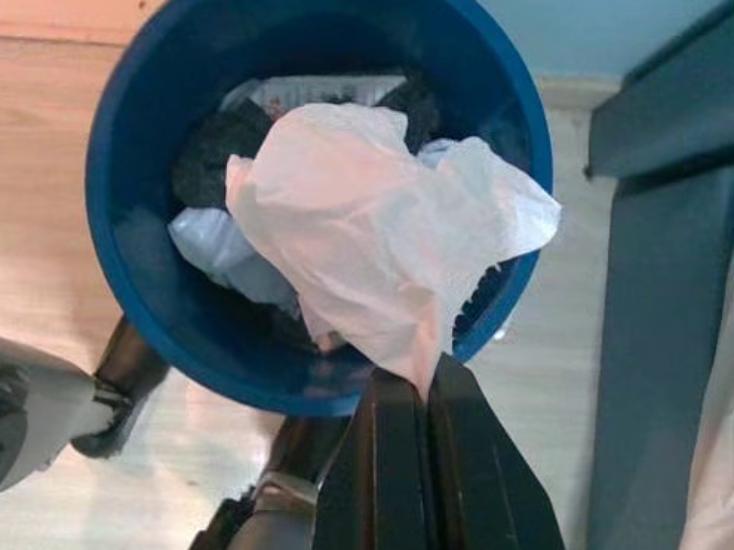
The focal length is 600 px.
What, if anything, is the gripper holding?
The gripper is holding a crumpled white tissue.
Please report the distance between the lens and the blue bin located at (x=146, y=119). Give it in centimetres. A rough figure will do. Leave out the unit.
41
Is point (x=700, y=510) further away from the camera than point (x=494, y=249)?
yes
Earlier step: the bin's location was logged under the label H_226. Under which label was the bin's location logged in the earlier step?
Label H_226
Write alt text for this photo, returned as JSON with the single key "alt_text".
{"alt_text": "A dark gripper holds a crumpled white tissue over a round blue bin with rubbish inside, on a pale wood floor."}
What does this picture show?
A view from above of a dark gripper holding a thin white tissue over a round blue bin that already has some crumpled rubbish in it.
Which is the more faraway one, the crumpled white tissue located at (x=372, y=246) or point (x=491, y=37)?
point (x=491, y=37)
Would you say point (x=404, y=193) lies more than 5 cm from where the camera is?
yes
